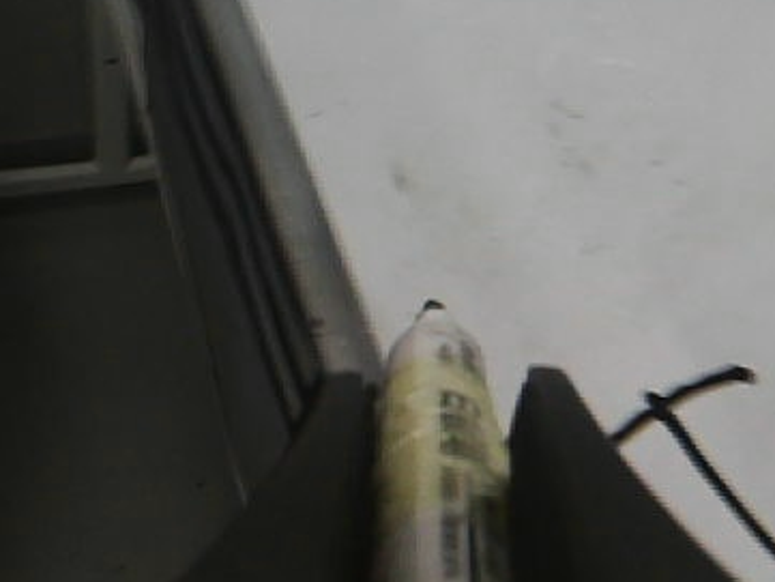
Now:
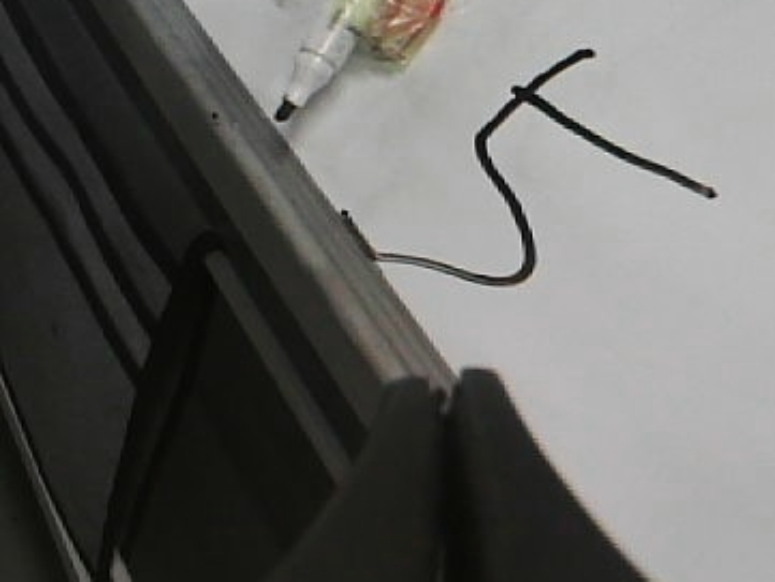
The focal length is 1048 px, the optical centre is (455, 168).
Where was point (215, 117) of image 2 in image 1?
[320, 324]
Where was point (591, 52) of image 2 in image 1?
[748, 375]
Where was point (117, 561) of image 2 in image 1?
hidden
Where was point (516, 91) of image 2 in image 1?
[651, 399]
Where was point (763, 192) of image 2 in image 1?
out of view
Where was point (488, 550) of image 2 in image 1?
on the gripper
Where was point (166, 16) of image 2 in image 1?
[281, 172]
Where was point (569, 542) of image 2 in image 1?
on the gripper
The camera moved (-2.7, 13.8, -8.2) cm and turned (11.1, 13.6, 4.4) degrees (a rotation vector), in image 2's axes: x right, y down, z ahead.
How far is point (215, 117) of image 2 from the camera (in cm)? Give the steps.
Match in image 1: (320, 324)
Lens distortion: small
With the camera's turn undone = (320, 324) rotated by (-11.1, -13.6, -4.4) degrees = (61, 580)
Shift in y = 580 - 117 = 463 px
Pixels from centre = 580 - 168 = 412 px
Depth = (focal length * move down - pixels from centre * move ahead) / shift = (1048 * 13.8 - 412 * (-8.2)) / 463 = (14462.4 - (-3378.4)) / 463 = 17840.8 / 463 = 38.5 cm
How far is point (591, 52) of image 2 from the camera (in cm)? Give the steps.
Match in image 1: (748, 375)
Lens distortion: small
With the camera's turn undone = (748, 375) rotated by (-11.1, -13.6, -4.4) degrees = (523, 570)
Shift in y = 570 - 52 = 518 px
Pixels from centre = 570 - 168 = 402 px
Depth = (focal length * move down - pixels from centre * move ahead) / shift = (1048 * 13.8 - 402 * (-8.2)) / 518 = (14462.4 - (-3296.4)) / 518 = 17758.8 / 518 = 34.3 cm
